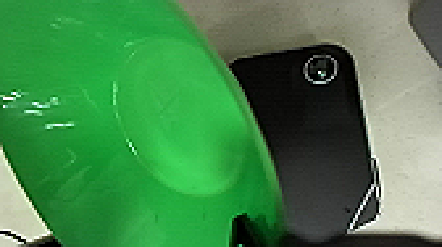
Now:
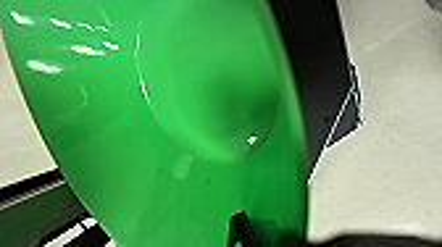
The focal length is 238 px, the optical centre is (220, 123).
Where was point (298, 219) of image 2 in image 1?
on the gripper
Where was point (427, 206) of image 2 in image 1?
out of view
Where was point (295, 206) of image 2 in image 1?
on the gripper
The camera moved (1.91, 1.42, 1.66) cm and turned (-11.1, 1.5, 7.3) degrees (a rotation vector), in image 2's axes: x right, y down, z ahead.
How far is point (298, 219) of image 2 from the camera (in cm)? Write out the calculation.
Same point in image 1: it moves with the camera, so can't triangulate
Depth by eye ≈ 9.0 cm
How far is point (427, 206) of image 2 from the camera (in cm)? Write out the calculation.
Same point in image 1: out of view, so can't triangulate
Depth by eye ≈ 65.7 cm
